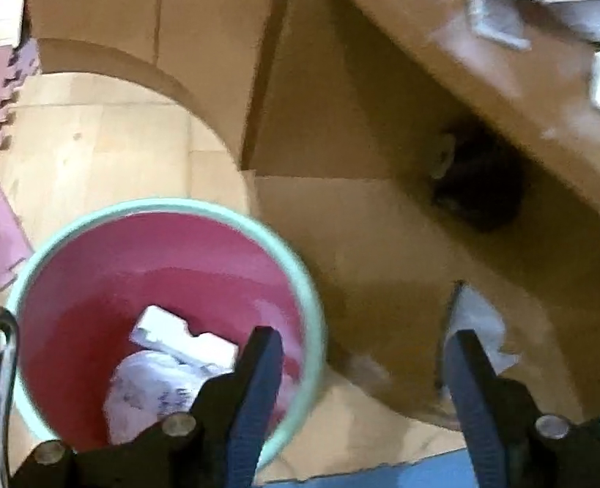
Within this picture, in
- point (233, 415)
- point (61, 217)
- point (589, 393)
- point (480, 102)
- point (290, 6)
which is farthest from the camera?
point (61, 217)

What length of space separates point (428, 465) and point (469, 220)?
350 mm

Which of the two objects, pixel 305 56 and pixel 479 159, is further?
pixel 479 159

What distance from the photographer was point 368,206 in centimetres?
60.2

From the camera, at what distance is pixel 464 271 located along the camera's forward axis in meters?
0.57

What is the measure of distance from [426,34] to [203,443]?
0.765ft

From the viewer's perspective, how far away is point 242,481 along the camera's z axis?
85 millimetres

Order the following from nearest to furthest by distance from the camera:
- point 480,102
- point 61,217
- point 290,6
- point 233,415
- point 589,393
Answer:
point 233,415 → point 480,102 → point 290,6 → point 589,393 → point 61,217

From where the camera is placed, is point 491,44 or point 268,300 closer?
point 491,44

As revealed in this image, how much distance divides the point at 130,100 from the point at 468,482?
0.85 meters

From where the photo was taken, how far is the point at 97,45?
2.360ft

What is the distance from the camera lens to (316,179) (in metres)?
0.61

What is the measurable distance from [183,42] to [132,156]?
0.21 meters

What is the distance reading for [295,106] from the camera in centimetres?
49.6

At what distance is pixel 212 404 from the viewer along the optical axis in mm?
93

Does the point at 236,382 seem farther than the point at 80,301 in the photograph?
No

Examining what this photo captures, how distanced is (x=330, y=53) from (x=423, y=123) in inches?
6.65

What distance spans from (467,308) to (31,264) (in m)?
0.47

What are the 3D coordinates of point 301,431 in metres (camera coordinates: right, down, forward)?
(-0.003, 0.239, 0.538)

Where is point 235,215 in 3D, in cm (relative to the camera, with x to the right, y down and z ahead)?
(-5.5, -2.4, 38.2)

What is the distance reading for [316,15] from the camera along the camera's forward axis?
392 mm

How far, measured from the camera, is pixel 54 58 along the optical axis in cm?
75.2

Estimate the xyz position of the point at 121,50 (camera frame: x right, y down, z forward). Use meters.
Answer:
(-0.324, -0.330, 0.696)
